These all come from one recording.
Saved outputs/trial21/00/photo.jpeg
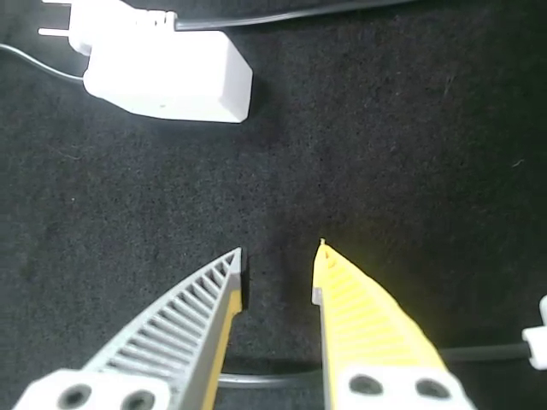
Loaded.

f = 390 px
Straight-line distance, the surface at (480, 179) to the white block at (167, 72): 0.133 m.
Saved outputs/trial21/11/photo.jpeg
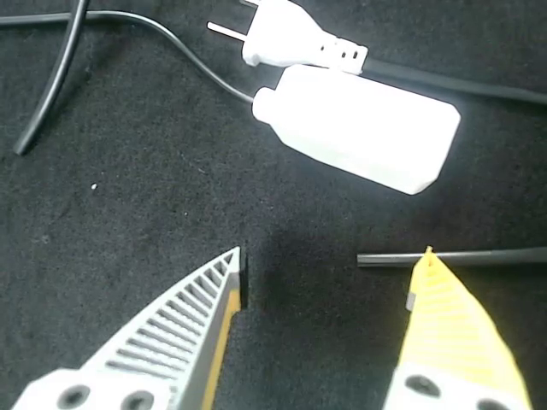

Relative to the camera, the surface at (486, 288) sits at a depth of 0.138 m.
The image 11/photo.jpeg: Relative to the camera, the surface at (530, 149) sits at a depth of 0.139 m.
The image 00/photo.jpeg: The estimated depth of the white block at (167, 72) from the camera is 0.157 m.
